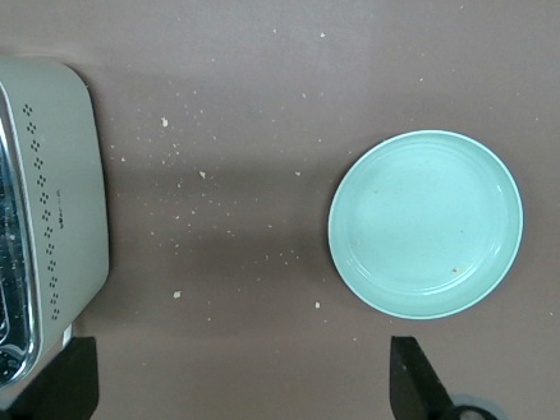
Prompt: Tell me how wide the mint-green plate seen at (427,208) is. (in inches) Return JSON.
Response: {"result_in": 7.8}

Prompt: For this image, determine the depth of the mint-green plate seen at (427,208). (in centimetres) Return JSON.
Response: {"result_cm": 51.7}

